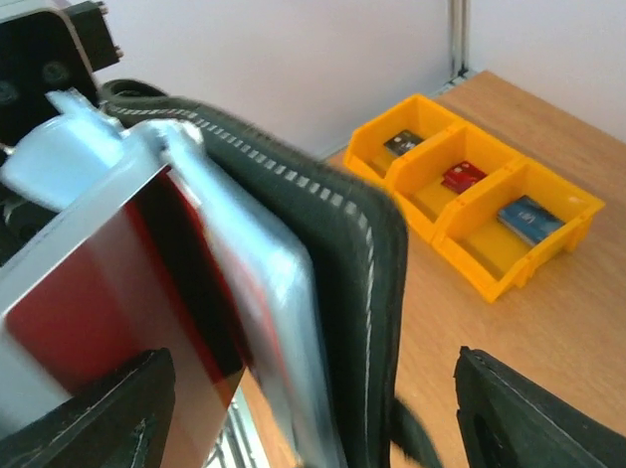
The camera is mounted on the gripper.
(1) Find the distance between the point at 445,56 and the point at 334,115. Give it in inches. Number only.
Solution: 10.9
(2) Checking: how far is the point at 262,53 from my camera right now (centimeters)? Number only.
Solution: 65.8
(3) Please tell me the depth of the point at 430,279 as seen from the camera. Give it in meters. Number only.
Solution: 0.571
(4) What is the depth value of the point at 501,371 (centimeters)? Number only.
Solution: 7.7
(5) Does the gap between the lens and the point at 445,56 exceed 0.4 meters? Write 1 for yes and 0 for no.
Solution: 1
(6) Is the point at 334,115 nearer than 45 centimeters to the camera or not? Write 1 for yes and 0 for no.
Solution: 0
